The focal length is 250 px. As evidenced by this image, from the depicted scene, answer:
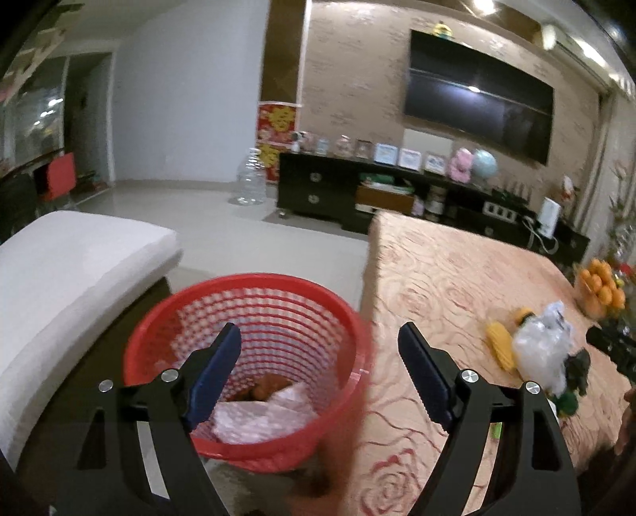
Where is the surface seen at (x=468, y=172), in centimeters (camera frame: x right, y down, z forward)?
(89.8, -55.3, 119.9)

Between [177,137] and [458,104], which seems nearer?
[458,104]

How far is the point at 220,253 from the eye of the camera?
1.19 m

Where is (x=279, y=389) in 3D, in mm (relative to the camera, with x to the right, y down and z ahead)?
(-49, 157, 277)

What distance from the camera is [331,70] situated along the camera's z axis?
139.1cm

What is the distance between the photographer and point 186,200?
1.86 metres

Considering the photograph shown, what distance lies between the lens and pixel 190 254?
115.9 cm

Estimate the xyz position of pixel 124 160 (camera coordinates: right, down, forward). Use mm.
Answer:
(-2485, -1337, 2201)

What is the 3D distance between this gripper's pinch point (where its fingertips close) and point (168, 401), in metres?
0.09

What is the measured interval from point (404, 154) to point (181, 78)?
219.4cm

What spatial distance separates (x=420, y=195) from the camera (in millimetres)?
1472

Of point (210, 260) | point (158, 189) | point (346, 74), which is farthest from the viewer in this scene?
point (158, 189)

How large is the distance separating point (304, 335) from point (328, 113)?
176.8 centimetres

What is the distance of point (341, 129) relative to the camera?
161.5cm

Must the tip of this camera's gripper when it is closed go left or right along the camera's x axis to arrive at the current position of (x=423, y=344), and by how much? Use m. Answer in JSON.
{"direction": "right", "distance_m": 0.043}

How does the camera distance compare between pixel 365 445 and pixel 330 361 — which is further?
pixel 330 361

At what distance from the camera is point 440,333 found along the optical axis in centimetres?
29.5

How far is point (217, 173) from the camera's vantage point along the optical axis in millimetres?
2036

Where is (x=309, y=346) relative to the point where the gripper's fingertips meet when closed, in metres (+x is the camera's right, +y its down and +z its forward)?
(-0.009, 0.059, 0.138)

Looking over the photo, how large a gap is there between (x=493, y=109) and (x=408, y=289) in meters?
1.72

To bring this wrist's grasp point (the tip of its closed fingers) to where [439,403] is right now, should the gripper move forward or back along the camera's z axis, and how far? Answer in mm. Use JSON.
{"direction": "back", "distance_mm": 65}

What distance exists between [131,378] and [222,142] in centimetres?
221.2

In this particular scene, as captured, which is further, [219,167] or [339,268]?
[219,167]

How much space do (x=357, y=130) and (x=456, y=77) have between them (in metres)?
0.85

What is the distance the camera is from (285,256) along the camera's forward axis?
3.972ft

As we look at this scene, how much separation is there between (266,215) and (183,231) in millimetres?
575

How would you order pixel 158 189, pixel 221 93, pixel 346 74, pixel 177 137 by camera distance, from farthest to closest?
pixel 158 189 > pixel 177 137 > pixel 221 93 > pixel 346 74
